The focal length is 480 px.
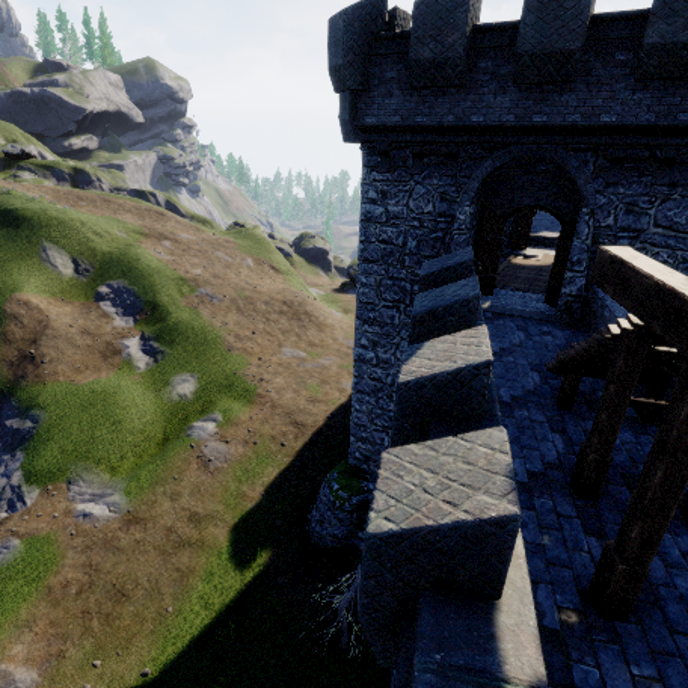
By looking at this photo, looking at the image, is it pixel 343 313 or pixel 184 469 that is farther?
pixel 343 313

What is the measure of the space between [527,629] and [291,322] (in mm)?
34872

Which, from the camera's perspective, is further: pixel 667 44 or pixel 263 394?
pixel 263 394

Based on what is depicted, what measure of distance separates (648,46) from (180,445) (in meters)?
23.8

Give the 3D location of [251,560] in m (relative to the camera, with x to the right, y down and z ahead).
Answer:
(-3.81, 8.87, 18.91)

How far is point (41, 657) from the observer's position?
1526 cm

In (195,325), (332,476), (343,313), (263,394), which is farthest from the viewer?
(343,313)

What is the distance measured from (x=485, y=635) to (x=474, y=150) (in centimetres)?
1277

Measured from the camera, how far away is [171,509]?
2119 centimetres

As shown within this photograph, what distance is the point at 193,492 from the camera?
22052 millimetres

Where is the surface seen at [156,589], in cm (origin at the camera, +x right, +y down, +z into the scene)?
(-728, 950, 1760)

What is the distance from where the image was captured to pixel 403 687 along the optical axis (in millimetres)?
3789

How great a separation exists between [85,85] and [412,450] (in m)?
93.2

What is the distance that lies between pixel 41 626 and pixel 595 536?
19091 mm

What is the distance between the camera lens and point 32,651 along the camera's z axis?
1544cm

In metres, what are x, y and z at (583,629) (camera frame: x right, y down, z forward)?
(2.54, 3.07, 5.13)

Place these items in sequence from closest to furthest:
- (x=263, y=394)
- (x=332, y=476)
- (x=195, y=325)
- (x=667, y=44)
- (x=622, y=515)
(x=622, y=515) → (x=667, y=44) → (x=332, y=476) → (x=263, y=394) → (x=195, y=325)

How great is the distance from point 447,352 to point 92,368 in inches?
1222

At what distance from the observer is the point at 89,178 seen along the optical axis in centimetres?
5983

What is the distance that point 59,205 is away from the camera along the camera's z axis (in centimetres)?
4593

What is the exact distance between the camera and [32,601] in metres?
17.2

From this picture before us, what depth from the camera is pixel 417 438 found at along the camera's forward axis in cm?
720

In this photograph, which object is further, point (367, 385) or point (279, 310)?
point (279, 310)
